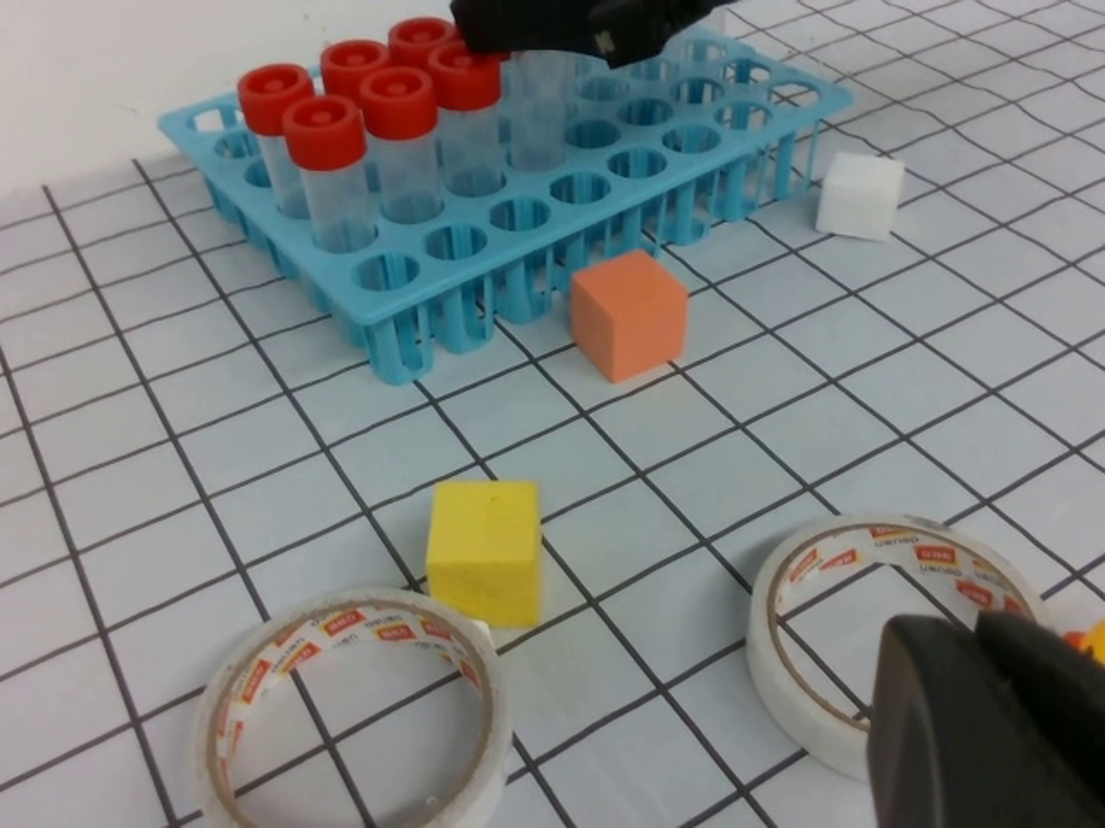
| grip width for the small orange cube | 5.0 cm |
